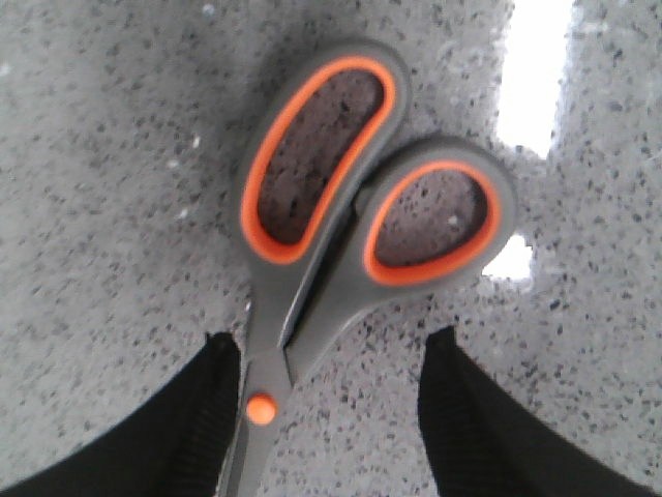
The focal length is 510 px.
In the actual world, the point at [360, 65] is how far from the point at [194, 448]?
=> distance from the point at [360, 65] to the point at [194, 448] is roughly 98 millimetres
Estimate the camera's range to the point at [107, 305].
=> The z-distance from the camera to the point at [107, 305] is 180 millimetres.
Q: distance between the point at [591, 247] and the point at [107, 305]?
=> The segment joining the point at [591, 247] and the point at [107, 305] has a length of 159 millimetres.
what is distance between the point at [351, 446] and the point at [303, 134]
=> The point at [351, 446] and the point at [303, 134] sit about 112 millimetres from each other.
